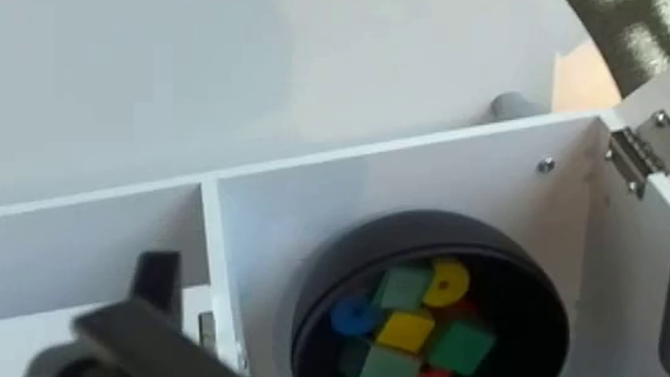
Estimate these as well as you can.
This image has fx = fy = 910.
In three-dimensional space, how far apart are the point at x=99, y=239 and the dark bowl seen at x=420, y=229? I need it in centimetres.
19.5 cm
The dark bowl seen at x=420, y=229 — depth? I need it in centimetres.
55.3 cm
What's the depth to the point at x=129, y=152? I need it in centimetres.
60.2 cm
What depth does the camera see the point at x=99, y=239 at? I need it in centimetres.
54.6 cm
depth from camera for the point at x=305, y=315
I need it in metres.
0.554 m
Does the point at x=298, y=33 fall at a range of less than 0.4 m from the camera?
no
